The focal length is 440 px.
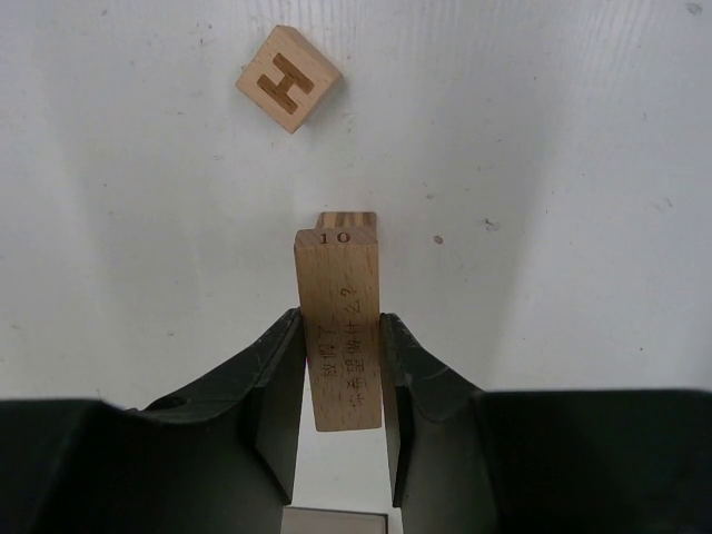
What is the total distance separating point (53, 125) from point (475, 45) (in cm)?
20.5

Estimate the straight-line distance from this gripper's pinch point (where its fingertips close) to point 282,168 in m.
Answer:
0.10

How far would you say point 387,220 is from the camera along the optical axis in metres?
0.23

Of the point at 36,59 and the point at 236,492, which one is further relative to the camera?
the point at 36,59

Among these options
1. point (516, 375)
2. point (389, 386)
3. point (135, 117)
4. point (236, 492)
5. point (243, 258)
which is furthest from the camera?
point (516, 375)

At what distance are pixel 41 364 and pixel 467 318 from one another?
280mm

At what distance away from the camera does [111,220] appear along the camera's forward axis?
0.24 metres

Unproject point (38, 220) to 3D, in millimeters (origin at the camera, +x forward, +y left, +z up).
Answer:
(238, 178, 29)

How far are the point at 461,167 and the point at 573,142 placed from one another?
0.05 meters

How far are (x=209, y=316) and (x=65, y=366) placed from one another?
11.5 centimetres

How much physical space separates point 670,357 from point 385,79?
0.23 metres

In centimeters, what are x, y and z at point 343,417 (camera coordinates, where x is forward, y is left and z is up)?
(15.5, 0.6, -5.1)

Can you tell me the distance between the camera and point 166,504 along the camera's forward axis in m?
0.05

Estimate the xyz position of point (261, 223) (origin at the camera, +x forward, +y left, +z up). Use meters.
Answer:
(0.232, 0.052, 0.027)

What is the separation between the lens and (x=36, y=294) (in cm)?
26.1

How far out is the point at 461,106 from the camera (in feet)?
0.65

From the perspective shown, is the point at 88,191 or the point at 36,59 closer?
the point at 36,59

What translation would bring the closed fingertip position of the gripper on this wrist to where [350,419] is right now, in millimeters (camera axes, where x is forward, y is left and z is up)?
(6, -3, -36)

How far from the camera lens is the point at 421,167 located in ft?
0.70

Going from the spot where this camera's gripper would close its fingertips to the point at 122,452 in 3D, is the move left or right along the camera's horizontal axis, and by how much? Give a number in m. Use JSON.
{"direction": "left", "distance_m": 0.016}

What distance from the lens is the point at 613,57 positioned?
18.7 centimetres

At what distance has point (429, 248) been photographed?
234 millimetres

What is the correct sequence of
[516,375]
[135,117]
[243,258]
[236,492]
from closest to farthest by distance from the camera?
[236,492]
[135,117]
[243,258]
[516,375]

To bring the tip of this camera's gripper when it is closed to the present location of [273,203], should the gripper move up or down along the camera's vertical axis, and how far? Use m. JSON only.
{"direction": "up", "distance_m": 0.053}

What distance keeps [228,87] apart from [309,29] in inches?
1.80

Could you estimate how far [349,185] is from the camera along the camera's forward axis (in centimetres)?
22.0

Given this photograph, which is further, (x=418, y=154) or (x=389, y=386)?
(x=418, y=154)
